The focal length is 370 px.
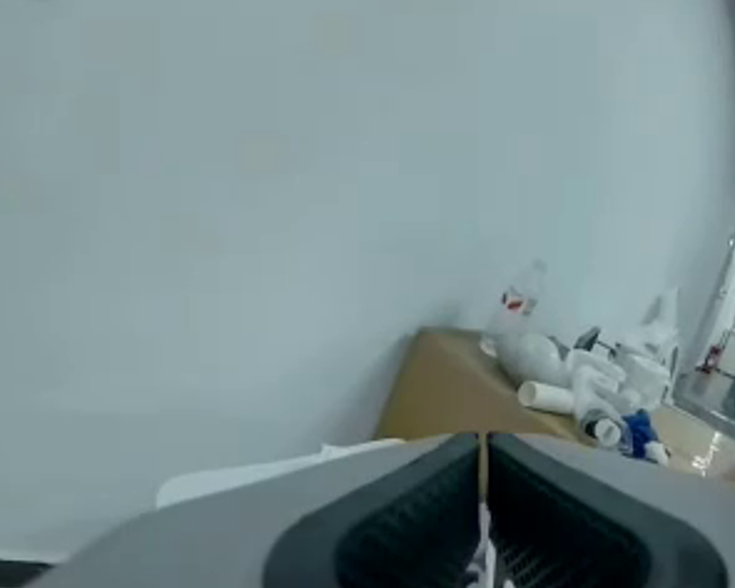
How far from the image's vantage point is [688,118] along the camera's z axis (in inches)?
42.98

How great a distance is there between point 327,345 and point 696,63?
5.706ft

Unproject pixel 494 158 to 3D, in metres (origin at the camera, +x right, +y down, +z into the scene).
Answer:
(0.244, -0.272, 0.686)

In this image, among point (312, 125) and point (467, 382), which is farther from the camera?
point (467, 382)

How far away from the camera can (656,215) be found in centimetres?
122.3

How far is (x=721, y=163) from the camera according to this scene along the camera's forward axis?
152.5 cm

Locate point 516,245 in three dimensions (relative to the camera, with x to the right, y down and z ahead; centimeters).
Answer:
(34.4, -11.2, 82.4)

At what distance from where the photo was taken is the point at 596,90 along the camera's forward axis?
0.750 meters

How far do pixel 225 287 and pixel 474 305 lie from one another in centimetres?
52.3

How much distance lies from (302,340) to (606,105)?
37.36 inches

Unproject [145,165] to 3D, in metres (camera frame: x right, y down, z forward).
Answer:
(-0.275, -0.146, 0.437)

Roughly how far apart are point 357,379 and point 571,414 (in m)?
0.397

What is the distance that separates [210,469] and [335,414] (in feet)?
0.806

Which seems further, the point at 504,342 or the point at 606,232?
the point at 606,232

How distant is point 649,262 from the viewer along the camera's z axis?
134.2cm

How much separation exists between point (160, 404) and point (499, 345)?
582 millimetres

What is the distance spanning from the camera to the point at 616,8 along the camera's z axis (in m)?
0.667

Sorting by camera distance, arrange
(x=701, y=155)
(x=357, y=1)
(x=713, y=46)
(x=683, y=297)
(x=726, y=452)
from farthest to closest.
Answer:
(x=683, y=297) → (x=701, y=155) → (x=713, y=46) → (x=726, y=452) → (x=357, y=1)

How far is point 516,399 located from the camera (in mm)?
545

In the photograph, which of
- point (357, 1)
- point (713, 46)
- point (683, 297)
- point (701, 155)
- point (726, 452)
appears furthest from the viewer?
point (683, 297)

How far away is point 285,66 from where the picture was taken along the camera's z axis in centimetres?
45.8

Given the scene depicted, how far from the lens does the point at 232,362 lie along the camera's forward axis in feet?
1.972
